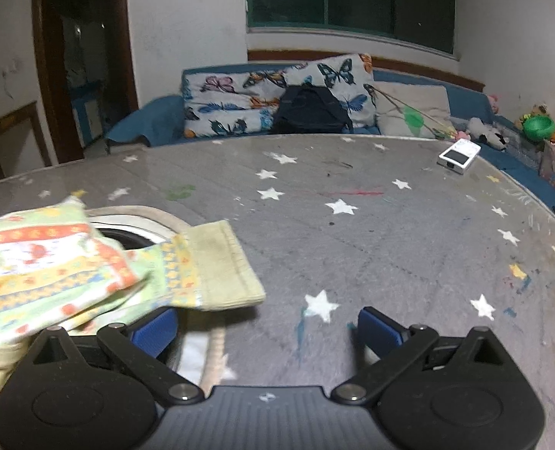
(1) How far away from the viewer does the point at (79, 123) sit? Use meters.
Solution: 2.37 m
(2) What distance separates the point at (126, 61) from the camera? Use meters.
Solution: 1.55 m
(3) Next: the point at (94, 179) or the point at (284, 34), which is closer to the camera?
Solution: The point at (94, 179)
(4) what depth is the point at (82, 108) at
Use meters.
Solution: 2.39 m
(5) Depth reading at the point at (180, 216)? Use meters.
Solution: 0.26 m
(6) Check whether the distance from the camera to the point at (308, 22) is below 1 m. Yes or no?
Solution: No
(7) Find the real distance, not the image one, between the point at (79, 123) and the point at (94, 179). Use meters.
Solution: 2.94 m
